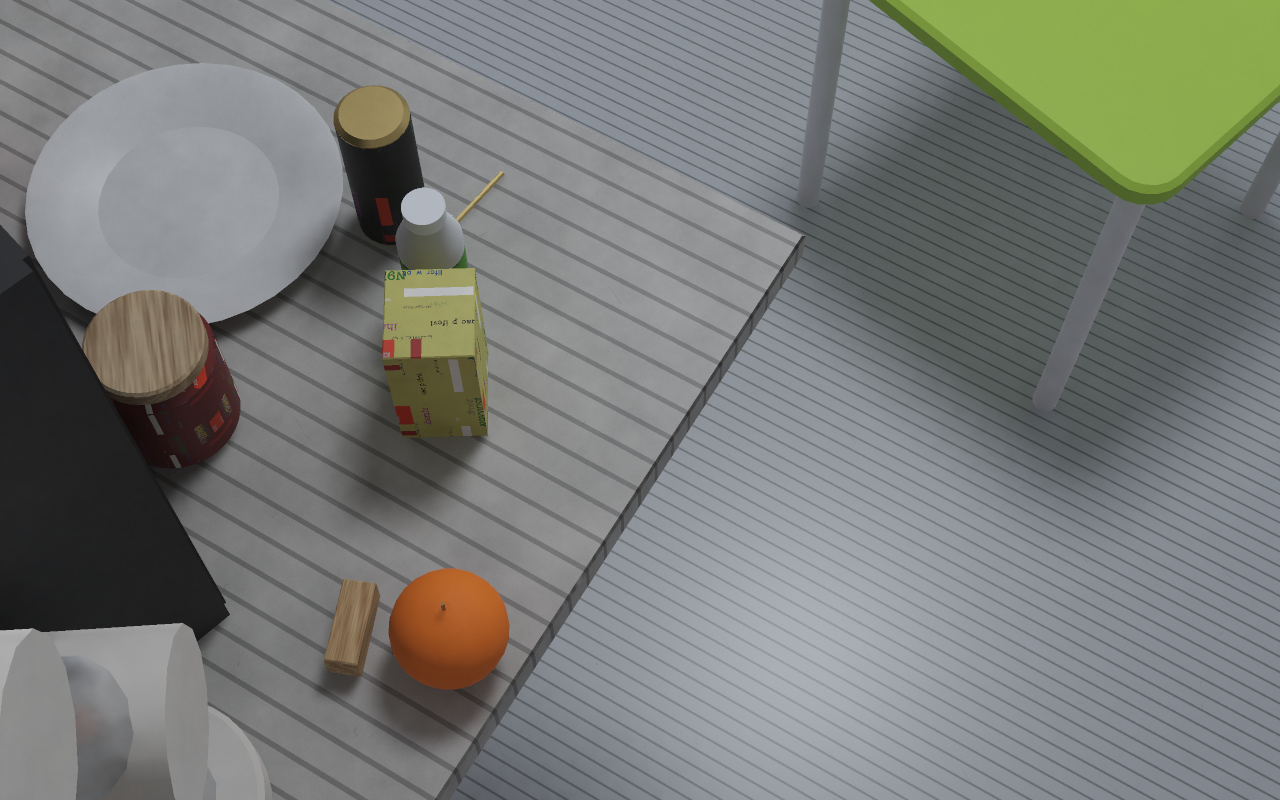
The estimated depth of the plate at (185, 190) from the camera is 1.4 m.
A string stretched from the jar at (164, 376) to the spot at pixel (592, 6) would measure 1.3 m.
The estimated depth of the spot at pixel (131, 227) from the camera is 1.4 m.
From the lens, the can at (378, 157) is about 1.3 m away.
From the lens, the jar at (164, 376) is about 1.2 m away.
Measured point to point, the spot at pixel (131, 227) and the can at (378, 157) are 0.2 m apart.
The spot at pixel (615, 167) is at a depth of 1.4 m.
